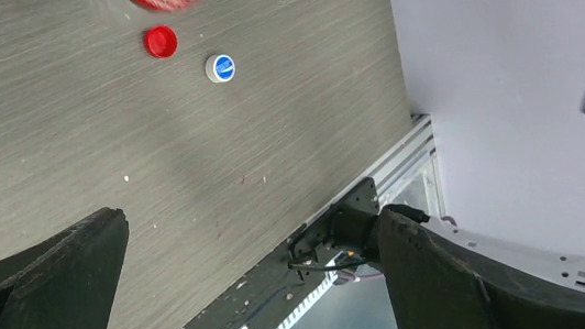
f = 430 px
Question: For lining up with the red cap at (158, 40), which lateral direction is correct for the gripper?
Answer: Left.

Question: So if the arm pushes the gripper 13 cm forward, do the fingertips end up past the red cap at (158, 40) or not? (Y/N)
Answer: N.

